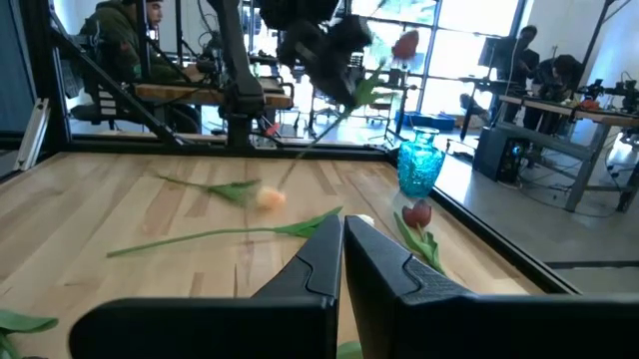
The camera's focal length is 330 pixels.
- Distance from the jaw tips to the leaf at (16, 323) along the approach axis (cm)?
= 11.5
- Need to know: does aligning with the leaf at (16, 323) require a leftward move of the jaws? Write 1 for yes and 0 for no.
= 1
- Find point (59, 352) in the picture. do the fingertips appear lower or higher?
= higher
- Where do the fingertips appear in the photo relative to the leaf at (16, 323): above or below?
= above
